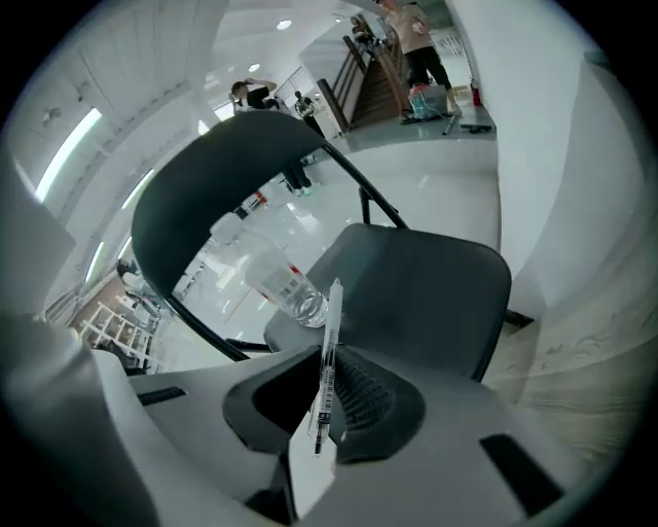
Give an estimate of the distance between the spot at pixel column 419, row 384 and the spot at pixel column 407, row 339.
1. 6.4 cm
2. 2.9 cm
1.

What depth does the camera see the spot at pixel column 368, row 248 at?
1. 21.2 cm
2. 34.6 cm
2.

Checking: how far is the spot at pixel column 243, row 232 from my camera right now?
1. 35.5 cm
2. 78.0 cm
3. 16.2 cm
3.

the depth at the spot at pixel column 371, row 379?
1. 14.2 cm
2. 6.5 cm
2.

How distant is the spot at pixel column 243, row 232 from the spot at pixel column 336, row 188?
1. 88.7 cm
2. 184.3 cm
2.

